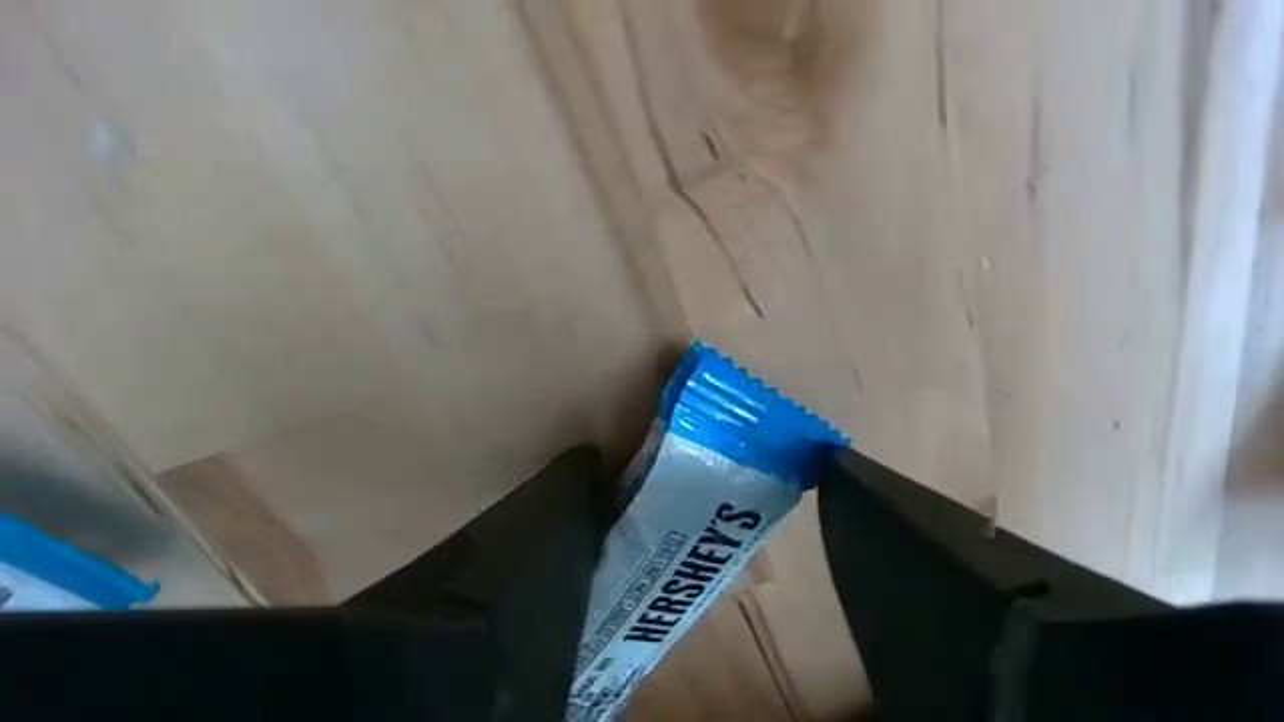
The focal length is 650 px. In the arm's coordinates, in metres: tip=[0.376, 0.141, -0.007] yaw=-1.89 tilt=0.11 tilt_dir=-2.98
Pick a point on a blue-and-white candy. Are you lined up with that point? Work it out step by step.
Blue-and-white candy: at (691, 526)
Where the gripper would land: (718, 471)
Error right in the image ~ -0.005 m
Error up in the image ~ -0.003 m
Image right, in the arm's axes = (cos(yaw), sin(yaw)) = (cos(-1.89), sin(-1.89)) = (-0.314, -0.949)
Image up, in the arm's axes = (-sin(yaw), cos(yaw)) = (0.949, -0.314)
Move = error right * image right + error up * image up = -0.005 * (-0.314, -0.949) + (-0.003) * (0.949, -0.314) = (-0.001, 0.006) m
Goal = tip + move = (0.376, 0.141) + (-0.001, 0.006) = (0.375, 0.147) m
Length of the move = sqrt((-0.001)**2 + 0.006**2) = 0.006 m
Lined up (within 0.02 m)? 0.006 < 0.02, so yes
